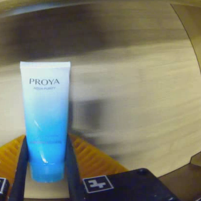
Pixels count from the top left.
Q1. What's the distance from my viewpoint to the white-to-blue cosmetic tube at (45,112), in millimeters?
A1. 116

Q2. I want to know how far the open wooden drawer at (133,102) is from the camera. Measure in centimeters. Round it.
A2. 18

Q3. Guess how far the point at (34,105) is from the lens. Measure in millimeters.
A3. 111

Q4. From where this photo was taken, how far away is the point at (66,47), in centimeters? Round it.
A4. 17

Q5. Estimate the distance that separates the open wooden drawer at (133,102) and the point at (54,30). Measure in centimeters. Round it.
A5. 14

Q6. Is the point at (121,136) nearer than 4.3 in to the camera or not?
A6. no

